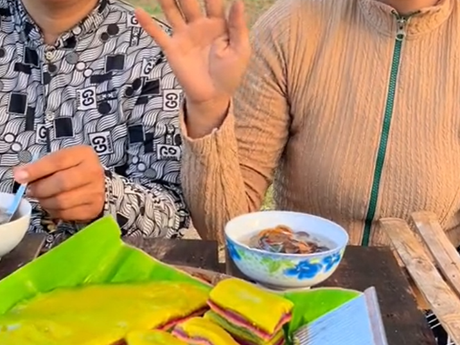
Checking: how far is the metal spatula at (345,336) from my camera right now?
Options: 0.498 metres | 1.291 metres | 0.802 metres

1.291 metres

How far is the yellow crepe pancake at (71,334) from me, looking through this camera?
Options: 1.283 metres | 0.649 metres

1.283 metres

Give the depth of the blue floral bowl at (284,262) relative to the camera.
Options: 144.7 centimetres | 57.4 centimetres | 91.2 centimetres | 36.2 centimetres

144.7 centimetres

